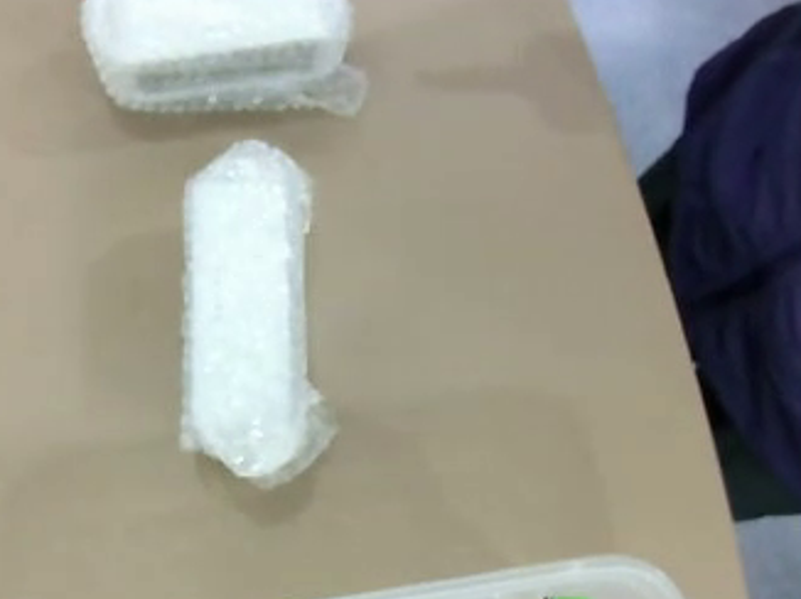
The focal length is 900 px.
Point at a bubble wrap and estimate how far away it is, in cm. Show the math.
Position in the image: (259, 416)
Edge pixels: (185, 314), (303, 314)
Size in the image = 303 - 185 = 118 px
True size ~ 5.7 cm
Depth = focal length * true size / size in the image = 900 * 5.7 / 118 = 43.5 cm
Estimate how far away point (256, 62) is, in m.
0.51
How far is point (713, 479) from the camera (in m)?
0.49
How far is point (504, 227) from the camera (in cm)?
53.8
